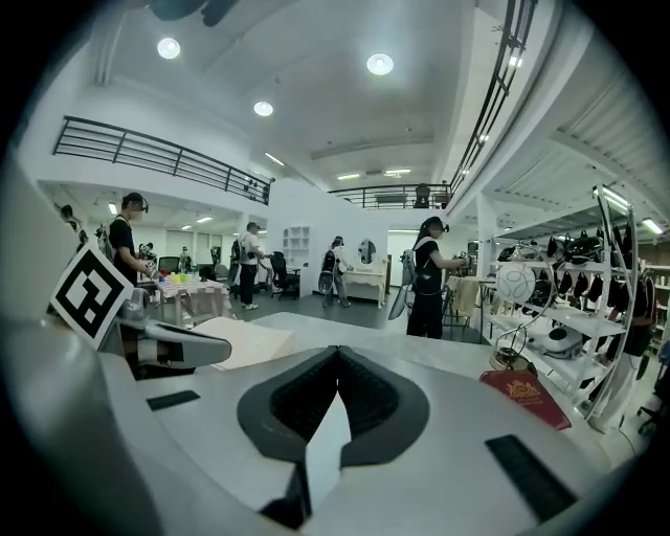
| camera distance pixel 335,205 minus pixel 219,364 (feet) | 12.0 |
| pixel 302,186 camera depth (feet) | 14.1 |
| distance camera to pixel 326,153 (feet) | 19.9 |
| pixel 326,153 to pixel 219,364 straight line (feet) | 25.9 |
| camera depth of pixel 215,203 (feet) | 10.9 |
| depth of pixel 302,293 (feet) | 12.9 |
| pixel 240,159 camera distance (feet) | 12.8 |
